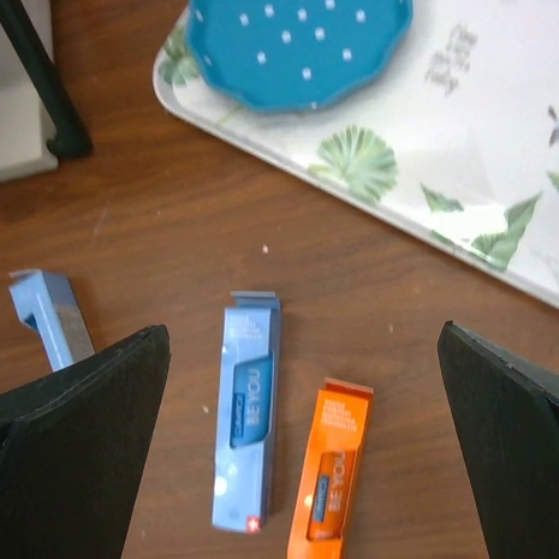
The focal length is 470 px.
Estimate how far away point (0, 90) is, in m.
0.438
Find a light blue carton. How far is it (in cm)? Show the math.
Position in the image: (247, 428)
Endpoints: (240, 532), (253, 293)
Span in pixels = √((253 - 240)² + (532 - 293)²) = 239 px
True span ≈ 17.2 cm
Depth = focal length · true span / span in pixels = 470 · 17.2 / 239 = 33.8 cm
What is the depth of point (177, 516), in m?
0.376
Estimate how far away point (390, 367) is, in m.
0.364
